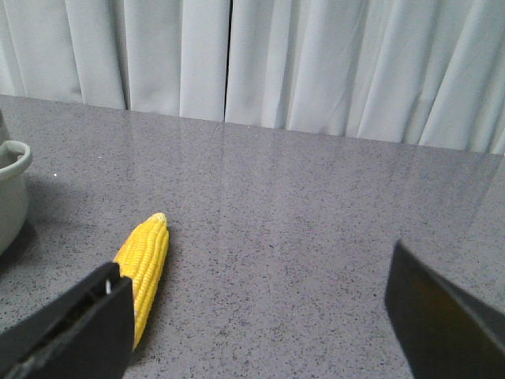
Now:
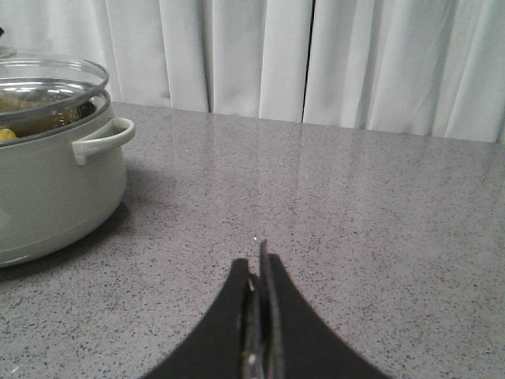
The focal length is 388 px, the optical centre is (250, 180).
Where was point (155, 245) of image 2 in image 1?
[63, 276]
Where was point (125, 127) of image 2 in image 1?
[21, 152]
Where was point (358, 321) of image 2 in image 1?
[269, 343]
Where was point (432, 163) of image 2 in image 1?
[344, 165]
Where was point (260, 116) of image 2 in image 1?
[181, 114]
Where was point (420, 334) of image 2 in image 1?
[324, 351]
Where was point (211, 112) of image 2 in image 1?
[128, 109]
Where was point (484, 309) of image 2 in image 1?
[381, 319]
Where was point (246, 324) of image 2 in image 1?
on the gripper
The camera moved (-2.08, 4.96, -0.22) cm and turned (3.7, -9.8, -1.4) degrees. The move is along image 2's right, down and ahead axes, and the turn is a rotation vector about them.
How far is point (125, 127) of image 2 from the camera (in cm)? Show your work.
Match in image 1: (21, 152)
Lens distortion: small
Without the rotation = (21, 152) rotated by (-3.7, 9.8, 1.4) degrees = (104, 174)
Shift in y = 174 - 127 = 47 px
Pixels from centre = 174 - 180 = -6 px
Depth = (focal length * move down - pixels from centre * move ahead) / shift = (388 * 4.96 - (-6) * (-0.22)) / 47 = (1924.48 - 1.32) / 47 = 1923.16 / 47 = 40.9 cm
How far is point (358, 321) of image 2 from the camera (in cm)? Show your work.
Match in image 1: (269, 343)
Lens distortion: small
Without the rotation = (269, 343) rotated by (-3.7, 9.8, 1.4) degrees = (334, 379)
Shift in y = 379 - 321 = 58 px
Pixels from centre = 379 - 180 = 199 px
Depth = (focal length * move down - pixels from centre * move ahead) / shift = (388 * 4.96 - 199 * (-0.22)) / 58 = (1924.48 - (-43.78)) / 58 = 1968.26 / 58 = 33.9 cm
